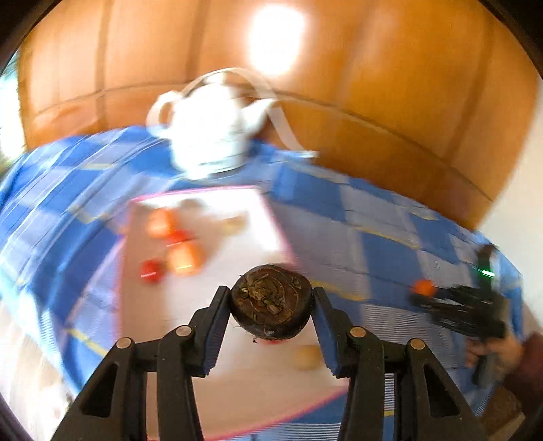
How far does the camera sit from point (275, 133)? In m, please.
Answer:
The depth is 0.499 m.
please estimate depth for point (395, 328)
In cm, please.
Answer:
The depth is 22.7 cm.
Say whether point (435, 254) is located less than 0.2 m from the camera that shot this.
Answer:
no
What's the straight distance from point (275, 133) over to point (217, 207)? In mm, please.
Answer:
Close to 306 mm.
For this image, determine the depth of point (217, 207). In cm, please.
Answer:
Roughly 31.5 cm.
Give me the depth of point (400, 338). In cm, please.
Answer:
21.5 cm, roughly.
